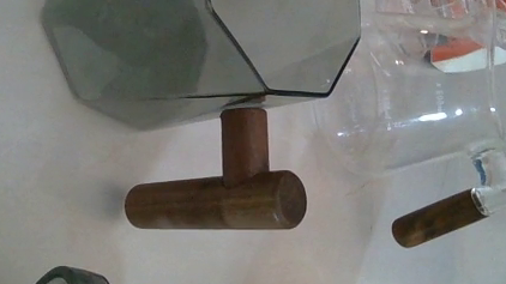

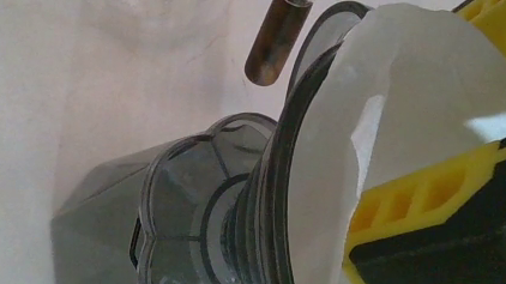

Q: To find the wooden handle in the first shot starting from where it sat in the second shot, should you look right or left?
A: right
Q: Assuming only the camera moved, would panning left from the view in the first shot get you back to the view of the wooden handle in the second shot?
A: no
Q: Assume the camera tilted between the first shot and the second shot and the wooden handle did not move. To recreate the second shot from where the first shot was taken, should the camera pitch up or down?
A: down
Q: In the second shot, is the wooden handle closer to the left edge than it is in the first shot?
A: yes
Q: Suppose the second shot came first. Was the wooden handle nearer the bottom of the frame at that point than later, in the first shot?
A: no
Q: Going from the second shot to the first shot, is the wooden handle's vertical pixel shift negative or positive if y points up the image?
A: negative
